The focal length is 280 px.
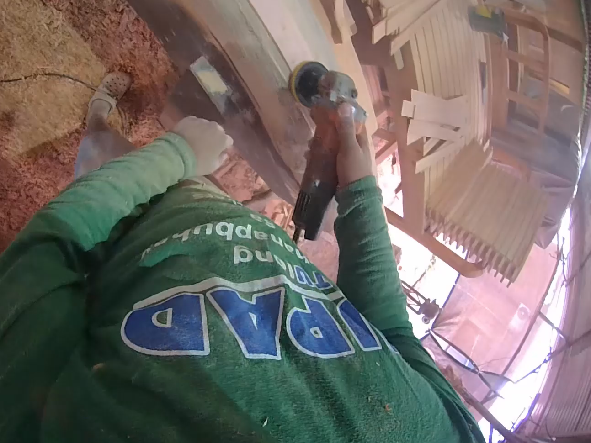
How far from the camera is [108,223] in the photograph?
0.24m

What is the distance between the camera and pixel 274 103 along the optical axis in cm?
47.4

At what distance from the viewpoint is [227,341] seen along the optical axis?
6.04 inches

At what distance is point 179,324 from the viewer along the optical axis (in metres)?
0.15

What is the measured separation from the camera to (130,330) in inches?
5.46

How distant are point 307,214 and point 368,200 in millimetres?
105

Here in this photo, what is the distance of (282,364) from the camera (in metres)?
0.16

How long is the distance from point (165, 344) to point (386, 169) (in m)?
3.47

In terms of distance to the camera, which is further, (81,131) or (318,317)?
(81,131)

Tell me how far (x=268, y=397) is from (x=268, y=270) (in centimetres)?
10.9

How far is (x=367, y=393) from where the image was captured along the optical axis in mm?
162

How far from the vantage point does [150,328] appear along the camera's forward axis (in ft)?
0.47

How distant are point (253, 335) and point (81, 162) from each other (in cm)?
59.6

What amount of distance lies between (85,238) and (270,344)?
20.4 centimetres

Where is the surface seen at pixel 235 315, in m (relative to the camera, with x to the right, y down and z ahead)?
(-0.039, 0.063, 0.177)

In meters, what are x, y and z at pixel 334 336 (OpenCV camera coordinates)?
(0.032, 0.087, 0.201)

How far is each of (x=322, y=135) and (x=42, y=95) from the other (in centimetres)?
97.3

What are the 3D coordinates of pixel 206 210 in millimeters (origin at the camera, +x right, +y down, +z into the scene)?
(-93, -12, 286)

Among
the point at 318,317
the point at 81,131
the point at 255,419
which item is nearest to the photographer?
the point at 255,419

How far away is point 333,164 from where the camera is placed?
0.40 m

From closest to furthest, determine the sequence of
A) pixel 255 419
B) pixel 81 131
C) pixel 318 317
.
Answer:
pixel 255 419 → pixel 318 317 → pixel 81 131
